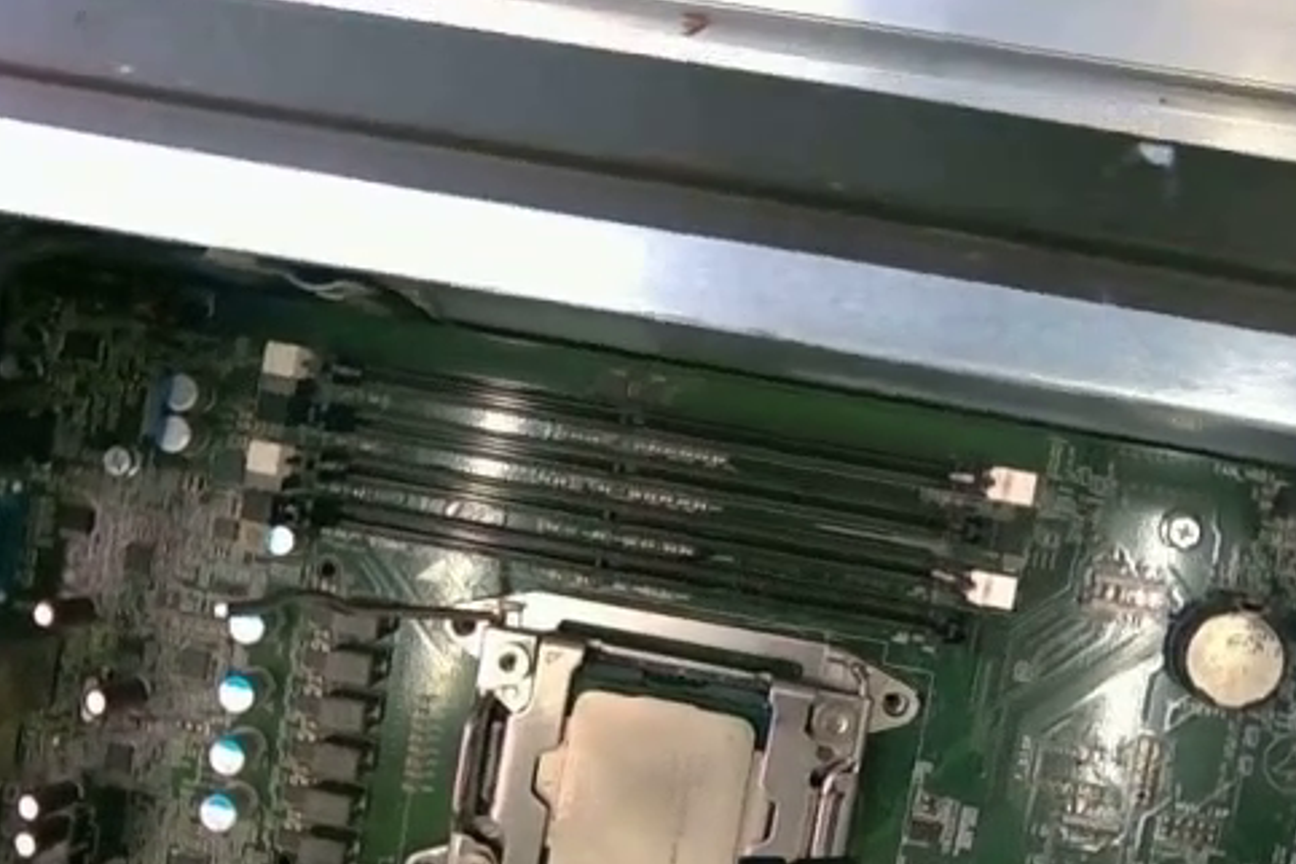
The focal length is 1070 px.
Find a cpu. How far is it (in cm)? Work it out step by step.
Location: (645, 790)
Endpoints: (538, 780), (740, 820)
Span in pixels = √((740 − 538)² + (820 − 780)²) = 206 px
Actual span ≈ 4.4 cm
Distance from the camera = focal length × actual span / span in pixels = 1070 × 4.4 / 206 = 22.9 cm
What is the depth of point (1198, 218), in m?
0.076
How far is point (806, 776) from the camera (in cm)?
22.5
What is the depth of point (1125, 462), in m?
0.226
